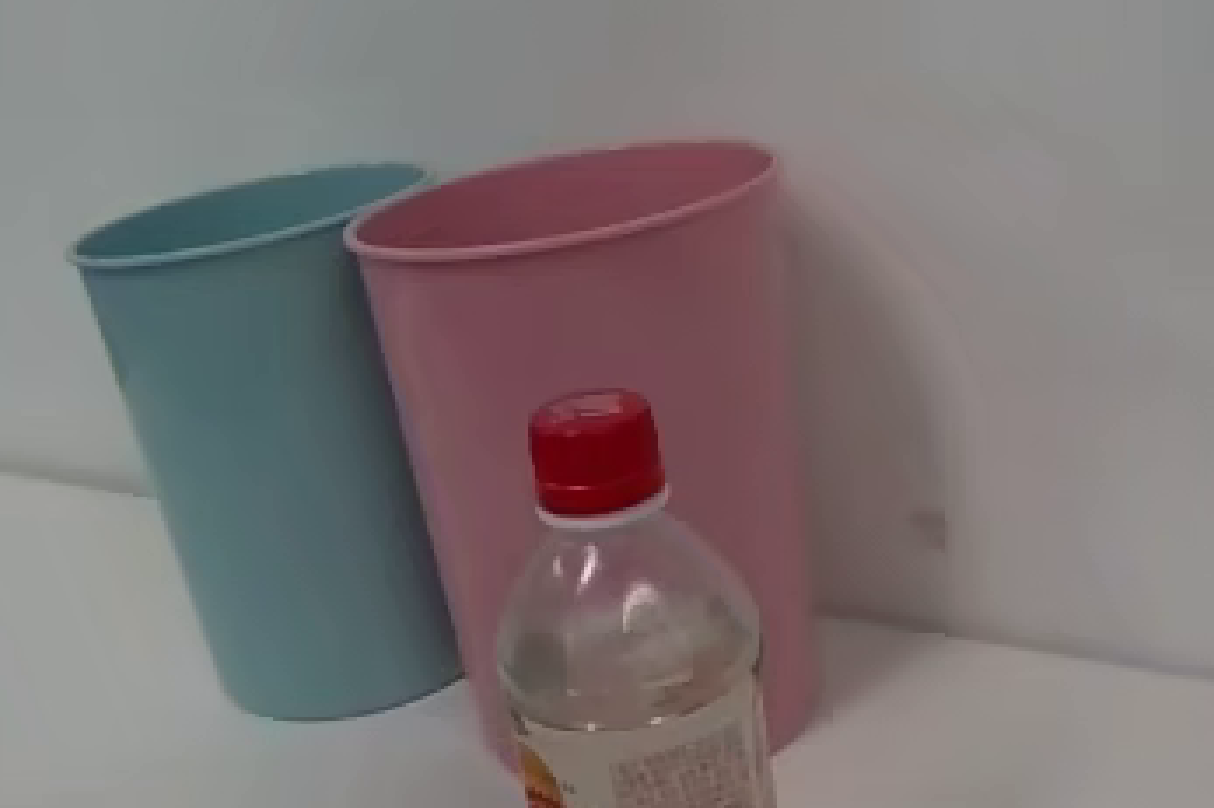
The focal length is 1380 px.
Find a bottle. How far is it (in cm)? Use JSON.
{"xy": [645, 802], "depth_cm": 33.7}
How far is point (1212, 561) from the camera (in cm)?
52.5
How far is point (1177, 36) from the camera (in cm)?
45.7
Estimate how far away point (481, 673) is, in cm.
54.6
